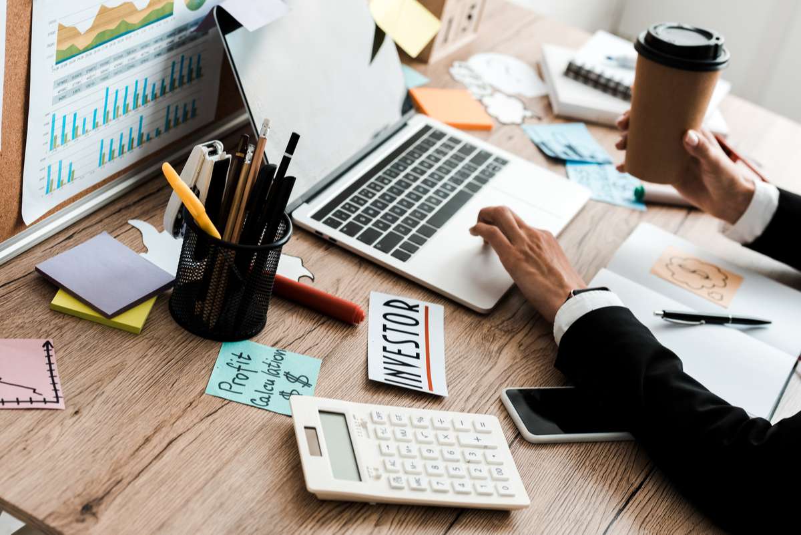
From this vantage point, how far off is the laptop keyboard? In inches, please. 41.9 in.
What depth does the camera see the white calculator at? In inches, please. 32.2 in.
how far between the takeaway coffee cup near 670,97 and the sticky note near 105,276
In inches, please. 18.7 in.
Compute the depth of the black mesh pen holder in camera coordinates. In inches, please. 33.5 in.
